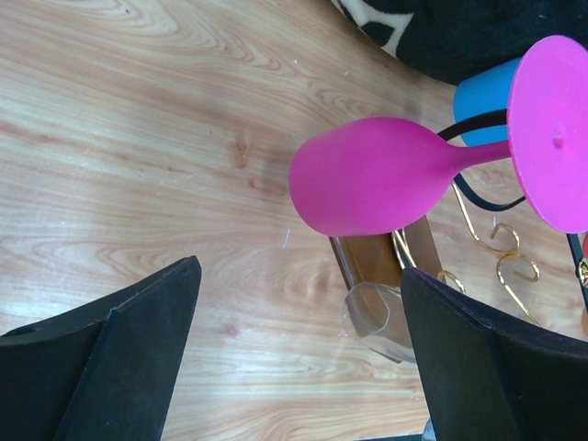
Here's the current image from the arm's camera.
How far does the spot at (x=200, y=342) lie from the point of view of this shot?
327mm.

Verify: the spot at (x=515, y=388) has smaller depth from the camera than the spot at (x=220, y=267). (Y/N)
Y.

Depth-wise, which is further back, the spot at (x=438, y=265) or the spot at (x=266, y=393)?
The spot at (x=438, y=265).

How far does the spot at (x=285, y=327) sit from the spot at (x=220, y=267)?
93mm.

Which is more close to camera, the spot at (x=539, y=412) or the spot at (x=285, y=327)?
The spot at (x=539, y=412).

